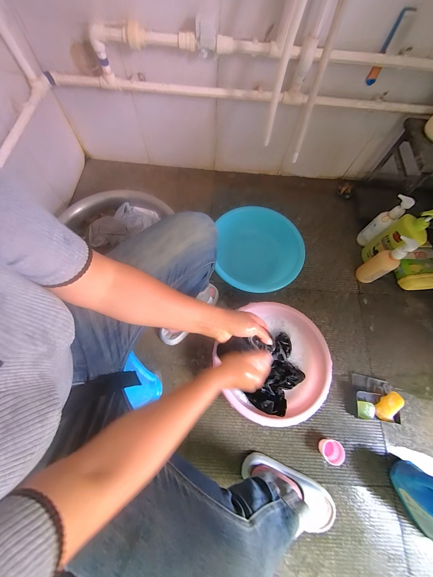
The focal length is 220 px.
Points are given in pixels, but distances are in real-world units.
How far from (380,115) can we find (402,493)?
114.8 centimetres

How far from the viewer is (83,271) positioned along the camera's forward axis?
0.914 ft

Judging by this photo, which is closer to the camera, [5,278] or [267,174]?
[5,278]

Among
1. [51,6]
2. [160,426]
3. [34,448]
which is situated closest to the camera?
[34,448]

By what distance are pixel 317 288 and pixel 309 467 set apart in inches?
22.76

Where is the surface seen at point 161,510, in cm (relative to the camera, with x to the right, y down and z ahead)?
(-7.2, 29.0, 29.2)

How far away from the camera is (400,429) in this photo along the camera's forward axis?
69.3 centimetres

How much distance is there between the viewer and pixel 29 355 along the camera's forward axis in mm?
204

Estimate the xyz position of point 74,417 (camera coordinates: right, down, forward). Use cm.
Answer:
(-20.8, 18.8, 32.6)

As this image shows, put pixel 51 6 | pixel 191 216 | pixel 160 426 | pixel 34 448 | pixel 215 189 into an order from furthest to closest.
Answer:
pixel 215 189
pixel 51 6
pixel 191 216
pixel 160 426
pixel 34 448

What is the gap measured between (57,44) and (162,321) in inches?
36.17

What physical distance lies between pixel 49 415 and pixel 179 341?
0.57 metres

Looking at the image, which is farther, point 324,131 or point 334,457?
point 324,131

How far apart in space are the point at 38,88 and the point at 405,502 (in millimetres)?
1588

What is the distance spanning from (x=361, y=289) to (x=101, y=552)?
3.157ft

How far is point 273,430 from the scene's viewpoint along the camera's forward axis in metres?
0.69

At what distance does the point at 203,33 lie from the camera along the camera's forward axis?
588 millimetres

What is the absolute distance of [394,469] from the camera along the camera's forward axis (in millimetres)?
629

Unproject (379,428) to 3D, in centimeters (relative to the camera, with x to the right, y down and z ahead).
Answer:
(51.0, 43.6, 69.8)

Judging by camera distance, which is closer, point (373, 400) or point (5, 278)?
point (5, 278)

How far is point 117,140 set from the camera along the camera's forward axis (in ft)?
3.26

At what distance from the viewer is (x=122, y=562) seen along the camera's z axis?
264mm

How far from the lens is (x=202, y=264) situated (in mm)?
453
